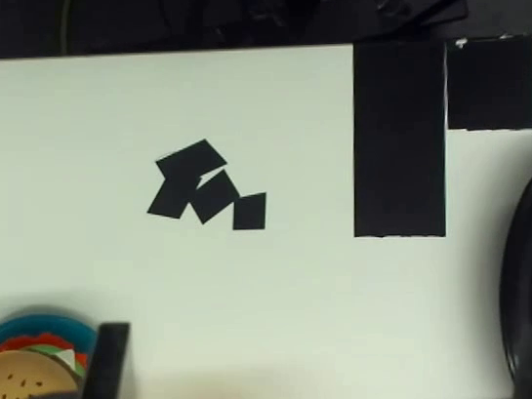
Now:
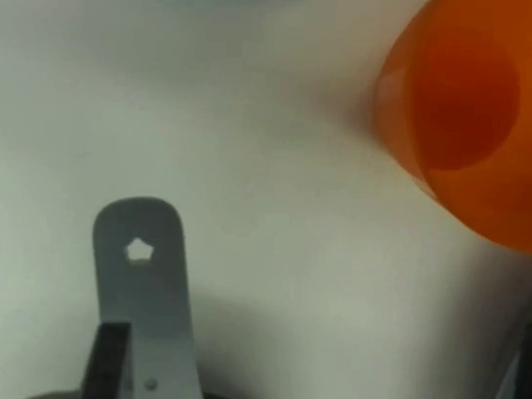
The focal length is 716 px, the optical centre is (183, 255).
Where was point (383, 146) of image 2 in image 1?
out of view
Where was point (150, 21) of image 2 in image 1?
out of view
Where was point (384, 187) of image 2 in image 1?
out of view
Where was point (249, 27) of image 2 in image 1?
out of view
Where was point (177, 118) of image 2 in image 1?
out of view
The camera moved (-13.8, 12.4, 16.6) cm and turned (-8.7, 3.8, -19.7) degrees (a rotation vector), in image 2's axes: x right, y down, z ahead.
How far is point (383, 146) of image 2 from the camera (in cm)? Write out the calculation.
In image 1: out of view, so can't triangulate
Depth by eye: about 25.2 cm
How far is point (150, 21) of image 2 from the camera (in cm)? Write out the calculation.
In image 1: out of view, so can't triangulate
Depth by eye: about 24.4 cm
